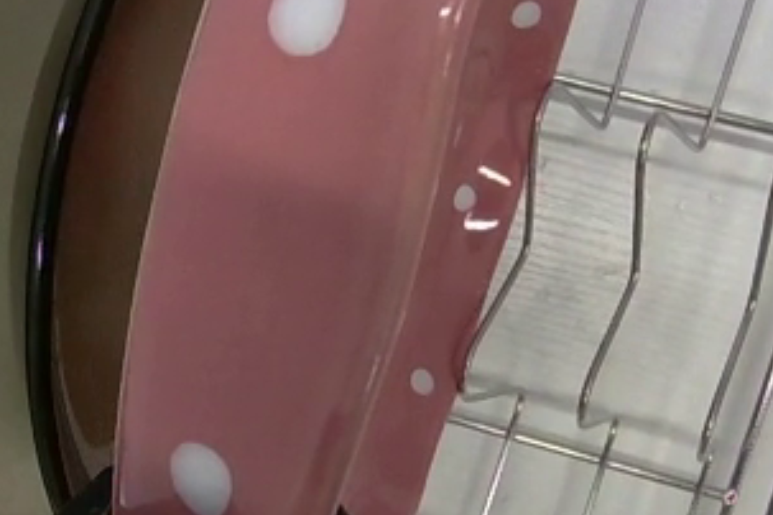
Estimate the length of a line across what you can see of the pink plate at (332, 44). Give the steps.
True size ~ 2.5 cm
Opposite edges: (160, 181), (416, 259)
Size in pixels = sqrt((416 - 160)**2 + (259 - 181)**2) = 268 px
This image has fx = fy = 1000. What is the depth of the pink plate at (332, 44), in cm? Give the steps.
Depth = focal length * true size / size in pixels = 1000 * 2.5 / 268 = 9.3 cm
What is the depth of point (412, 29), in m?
0.086
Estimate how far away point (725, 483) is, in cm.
32.6
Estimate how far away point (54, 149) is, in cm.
14.8
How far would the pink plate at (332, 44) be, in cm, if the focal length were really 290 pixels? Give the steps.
Depth = focal length * true size / size in pixels = 290 * 2.5 / 268 = 2.7 cm
